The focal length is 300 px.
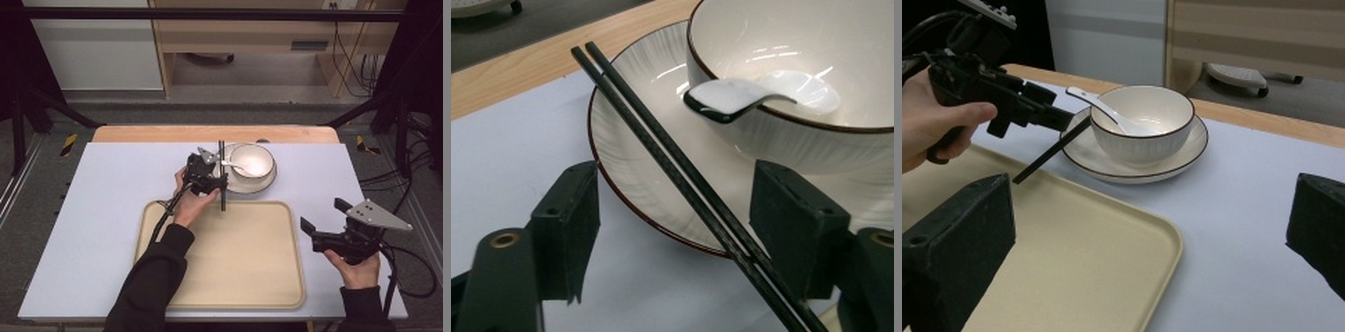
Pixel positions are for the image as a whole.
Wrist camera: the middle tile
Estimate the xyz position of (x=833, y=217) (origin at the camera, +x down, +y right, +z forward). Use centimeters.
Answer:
(1.2, 3.6, 7.1)

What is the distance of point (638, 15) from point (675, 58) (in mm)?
138

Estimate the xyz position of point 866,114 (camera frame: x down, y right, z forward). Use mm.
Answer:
(-26, 98, 161)

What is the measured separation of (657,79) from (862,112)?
0.395ft

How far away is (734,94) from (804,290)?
56mm

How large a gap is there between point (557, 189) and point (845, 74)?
0.163m

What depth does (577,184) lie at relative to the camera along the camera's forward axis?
0.274ft

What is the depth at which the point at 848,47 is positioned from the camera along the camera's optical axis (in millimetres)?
168

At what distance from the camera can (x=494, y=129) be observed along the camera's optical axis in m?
0.200

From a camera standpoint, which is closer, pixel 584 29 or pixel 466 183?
pixel 466 183

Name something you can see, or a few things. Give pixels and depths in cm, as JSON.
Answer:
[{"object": "white spoon", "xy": [732, 97], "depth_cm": 9.0}, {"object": "plate", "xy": [624, 154], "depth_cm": 17.0}]

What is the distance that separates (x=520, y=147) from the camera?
0.191 metres

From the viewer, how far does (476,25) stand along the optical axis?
4.478 ft

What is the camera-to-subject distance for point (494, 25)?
1.357m

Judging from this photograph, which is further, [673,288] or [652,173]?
[652,173]

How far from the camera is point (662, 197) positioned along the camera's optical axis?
15.7 cm

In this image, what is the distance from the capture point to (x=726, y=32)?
0.162m
